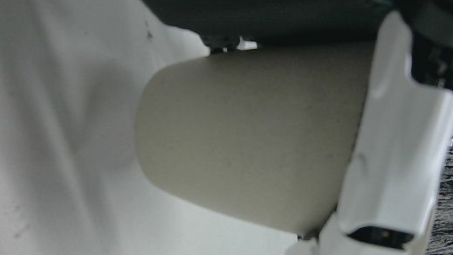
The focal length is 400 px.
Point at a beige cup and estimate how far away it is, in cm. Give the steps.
Location: (246, 150)
Edge pixels: (225, 214), (264, 50)
Apparent size = sqrt((264 - 225)^2 + (214 - 50)^2) = 169 px
Physical size ≈ 5.4 cm
Distance = focal length * physical size / apparent size = 400 * 5.4 / 169 = 12.8 cm
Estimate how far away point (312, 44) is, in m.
0.114
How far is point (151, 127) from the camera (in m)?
0.138
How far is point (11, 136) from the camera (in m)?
0.128
